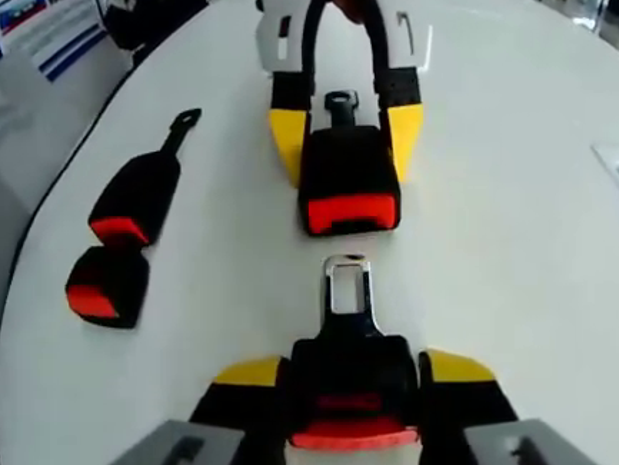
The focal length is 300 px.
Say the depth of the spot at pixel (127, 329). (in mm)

143 mm.

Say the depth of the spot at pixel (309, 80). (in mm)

150 mm.

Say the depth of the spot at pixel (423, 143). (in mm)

199 mm.

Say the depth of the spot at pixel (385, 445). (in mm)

84 mm.

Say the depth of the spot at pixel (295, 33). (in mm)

137 mm.

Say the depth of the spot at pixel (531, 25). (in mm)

403 mm.

